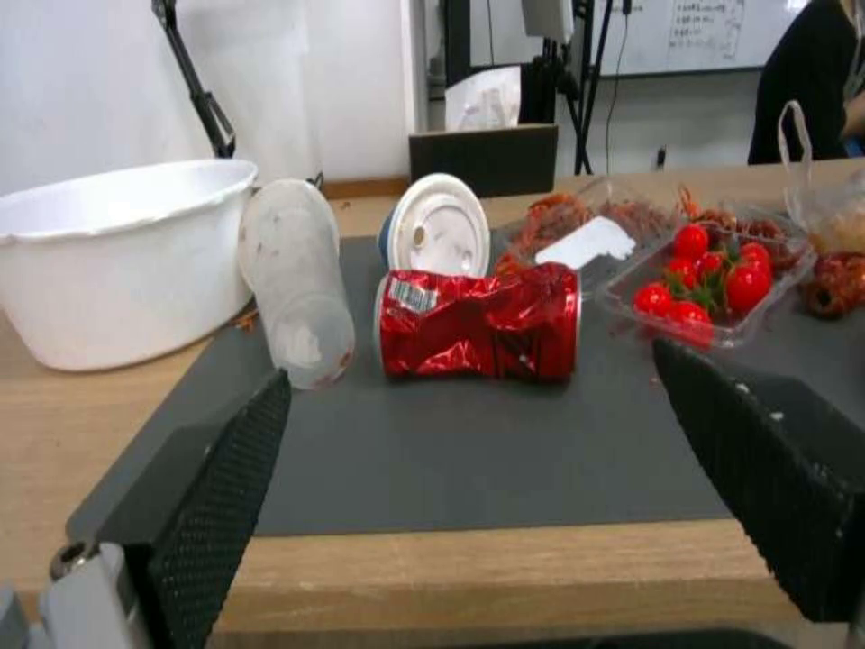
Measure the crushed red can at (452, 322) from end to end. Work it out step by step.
Physical size ≈ 12.9 cm
Endpoints: (374, 322), (578, 322)
Size in pixels = 578 - 374 = 204 px
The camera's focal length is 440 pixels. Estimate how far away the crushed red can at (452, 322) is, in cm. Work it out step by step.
Distance from the camera = focal length × physical size / size in pixels = 440 × 12.9 / 204 = 27.8 cm
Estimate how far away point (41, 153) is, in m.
0.800
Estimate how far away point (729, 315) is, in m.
0.344
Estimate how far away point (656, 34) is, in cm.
232.0
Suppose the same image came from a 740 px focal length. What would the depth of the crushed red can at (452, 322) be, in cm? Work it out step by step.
Distance from the camera = focal length × physical size / size in pixels = 740 × 12.9 / 204 = 46.8 cm
